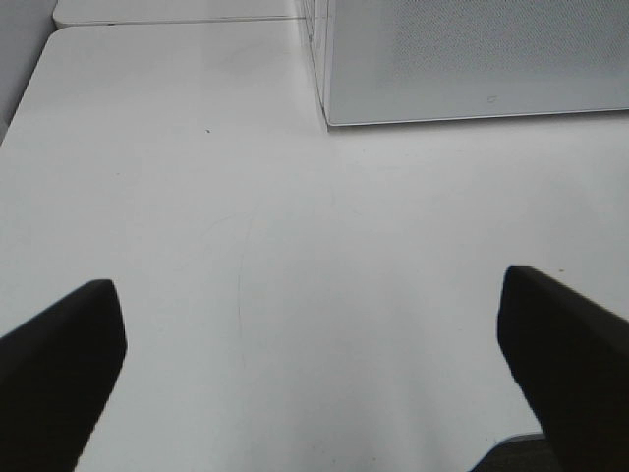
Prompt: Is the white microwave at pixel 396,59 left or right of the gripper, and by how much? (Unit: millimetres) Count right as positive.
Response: +85

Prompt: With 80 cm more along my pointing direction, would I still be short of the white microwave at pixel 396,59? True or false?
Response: False.

